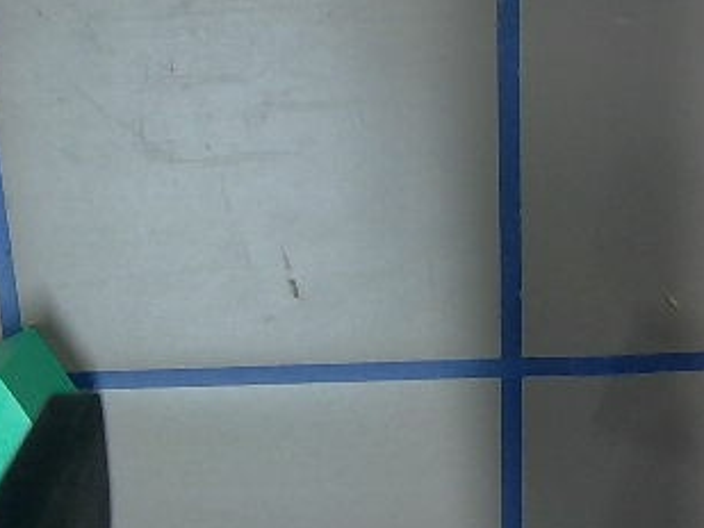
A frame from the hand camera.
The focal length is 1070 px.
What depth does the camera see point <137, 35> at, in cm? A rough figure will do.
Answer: 47 centimeters
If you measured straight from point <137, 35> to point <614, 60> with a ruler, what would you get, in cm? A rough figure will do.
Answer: 21 centimeters
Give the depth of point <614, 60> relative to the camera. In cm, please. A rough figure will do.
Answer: 47 centimeters
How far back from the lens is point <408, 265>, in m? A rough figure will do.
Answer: 0.50 meters
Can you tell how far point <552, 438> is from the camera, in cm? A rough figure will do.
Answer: 53 centimeters
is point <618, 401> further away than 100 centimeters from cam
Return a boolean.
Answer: False
